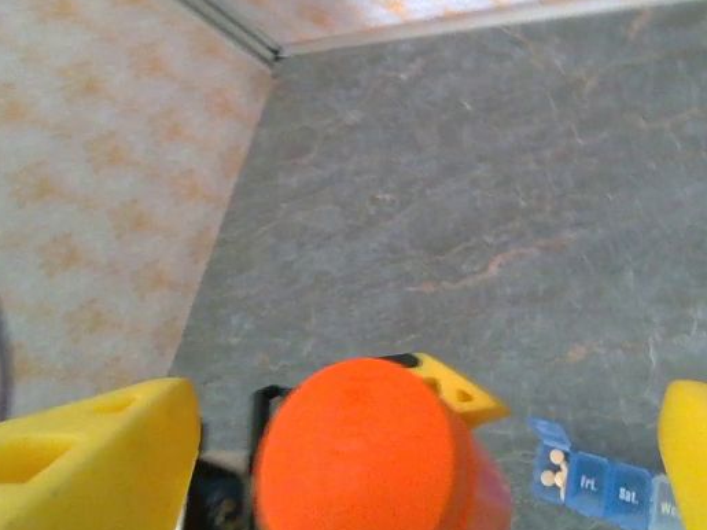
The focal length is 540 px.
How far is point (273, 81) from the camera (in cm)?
84.0
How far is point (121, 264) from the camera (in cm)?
74.0
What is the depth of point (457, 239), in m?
0.550
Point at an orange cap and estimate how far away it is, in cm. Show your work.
Pixel: (363, 456)
Opposite edges: (260, 448), (470, 448)
Span in the image = 470 - 260 = 210 px
Real span ~ 5.2 cm
Distance = focal length * real span / span in the image = 540 * 5.2 / 210 = 13.4 cm
